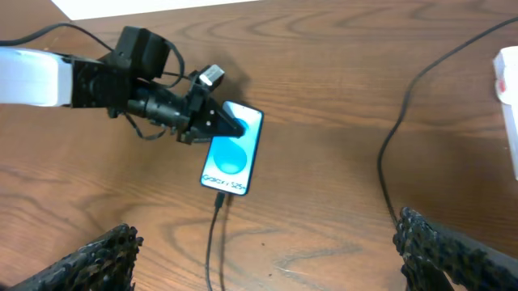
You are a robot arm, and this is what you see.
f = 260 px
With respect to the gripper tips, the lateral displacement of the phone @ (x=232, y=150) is 4.2 cm left.
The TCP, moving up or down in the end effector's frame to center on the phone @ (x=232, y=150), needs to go 12.1 cm down.
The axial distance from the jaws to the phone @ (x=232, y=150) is 32.2 cm.
